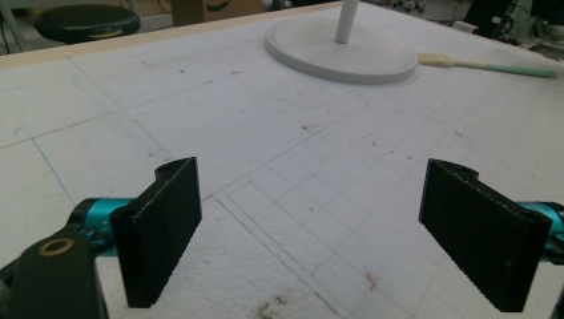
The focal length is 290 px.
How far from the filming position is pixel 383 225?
0.586 feet

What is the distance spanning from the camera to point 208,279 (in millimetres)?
141

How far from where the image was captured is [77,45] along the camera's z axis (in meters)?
0.326

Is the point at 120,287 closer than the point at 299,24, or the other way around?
the point at 120,287

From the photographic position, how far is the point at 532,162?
0.811ft

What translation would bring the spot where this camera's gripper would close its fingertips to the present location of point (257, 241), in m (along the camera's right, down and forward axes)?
(-0.023, 0.038, 0.047)

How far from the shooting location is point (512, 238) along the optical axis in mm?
66

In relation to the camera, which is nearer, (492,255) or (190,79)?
(492,255)

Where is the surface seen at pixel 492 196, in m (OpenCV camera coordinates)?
(0.054, 0.009, 0.074)

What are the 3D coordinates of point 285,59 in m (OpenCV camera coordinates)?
(0.004, -0.120, 0.343)

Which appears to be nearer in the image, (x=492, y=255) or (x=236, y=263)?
(x=492, y=255)

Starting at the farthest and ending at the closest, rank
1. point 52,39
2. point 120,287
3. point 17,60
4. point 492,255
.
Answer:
point 52,39, point 17,60, point 120,287, point 492,255

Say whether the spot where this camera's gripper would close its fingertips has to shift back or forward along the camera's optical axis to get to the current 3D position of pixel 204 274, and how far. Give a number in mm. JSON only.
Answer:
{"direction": "forward", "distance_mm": 30}

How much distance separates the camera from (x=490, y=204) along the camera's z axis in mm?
72

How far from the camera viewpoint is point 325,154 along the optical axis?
22.4 cm

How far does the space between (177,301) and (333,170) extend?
0.427 ft

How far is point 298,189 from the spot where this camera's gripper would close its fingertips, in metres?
0.081

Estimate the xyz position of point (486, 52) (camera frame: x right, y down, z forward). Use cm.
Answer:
(34.0, -17.9, 47.7)

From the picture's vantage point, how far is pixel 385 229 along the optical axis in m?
0.177

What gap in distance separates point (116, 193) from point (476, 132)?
1.014 ft

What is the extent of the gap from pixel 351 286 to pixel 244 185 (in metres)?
0.089

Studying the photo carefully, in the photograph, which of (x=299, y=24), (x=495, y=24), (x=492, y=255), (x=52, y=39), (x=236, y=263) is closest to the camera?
(x=492, y=255)

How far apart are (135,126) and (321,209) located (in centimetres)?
15.7

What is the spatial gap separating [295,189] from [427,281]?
92mm

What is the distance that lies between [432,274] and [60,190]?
22.1 cm

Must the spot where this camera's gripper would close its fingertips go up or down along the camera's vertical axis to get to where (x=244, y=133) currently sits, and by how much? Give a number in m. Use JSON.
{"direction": "up", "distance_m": 0.029}

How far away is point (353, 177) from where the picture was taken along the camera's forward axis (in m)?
0.209
